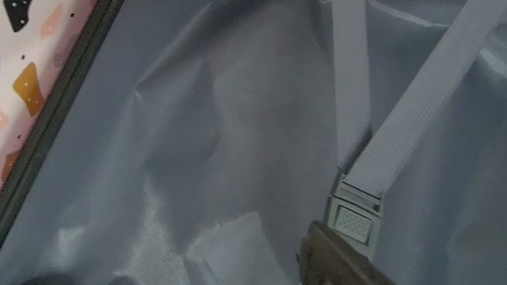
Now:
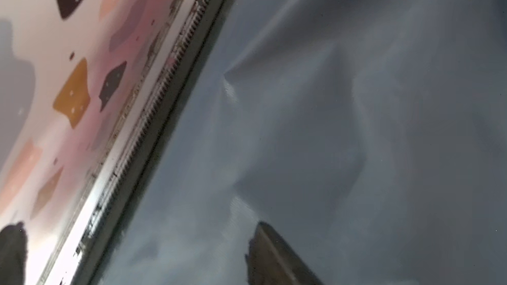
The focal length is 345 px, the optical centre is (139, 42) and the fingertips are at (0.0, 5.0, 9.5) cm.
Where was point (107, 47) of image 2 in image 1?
[51, 61]
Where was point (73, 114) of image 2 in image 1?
[30, 103]
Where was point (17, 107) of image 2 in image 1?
out of view
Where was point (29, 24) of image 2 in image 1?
out of view
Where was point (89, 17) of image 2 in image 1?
[32, 35]
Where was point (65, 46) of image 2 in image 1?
[18, 48]
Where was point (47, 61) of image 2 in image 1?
[6, 53]
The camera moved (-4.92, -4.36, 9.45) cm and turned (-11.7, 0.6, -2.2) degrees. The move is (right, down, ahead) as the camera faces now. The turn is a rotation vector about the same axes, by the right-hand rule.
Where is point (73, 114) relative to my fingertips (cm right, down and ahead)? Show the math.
Match in image 1: (30, 103)
Lens distortion: small
Without the rotation = (30, 103) rotated by (11.7, -0.6, 2.2) degrees = (27, 28)
Disparity in y = 28 - 114 = -86 px
Pixels from centre = 28 - 42 = -14 px
Depth = (focal length · move down - pixels from centre · move ahead) / disparity = (345 · (-4.36) - (-14) · 9.45) / (-86) = (-1504.2 - (-132.3)) / (-86) = -1371.9 / (-86) = 16.0 cm
Right of the camera ≈ -3.0 cm
Down from the camera ≈ 3.1 cm
Offset = (right, down, depth) - fingertips = (-3.0, 3.1, 16.0) - (0.0, 5.0, 9.5) = (-3.0, -1.9, 6.5) cm
Is that point where the fingertips would close? no
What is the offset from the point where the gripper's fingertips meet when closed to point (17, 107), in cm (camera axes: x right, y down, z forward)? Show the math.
Match in image 1: out of view, so can't triangulate
Depth by eye ≈ 10.2 cm
Right of the camera = (x - centre x) · depth / focal length = (17 - 139) · 10.2 / 345 = -3.6 cm
Down from the camera = (y - centre y) · depth / focal length = (107 - 42) · 10.2 / 345 = 1.9 cm
Offset = (right, down, depth) - fingertips = (-3.6, 1.9, 10.2) - (0.0, 5.0, 9.5) = (-3.6, -3.1, 0.7) cm
Is that point where the fingertips would close? no
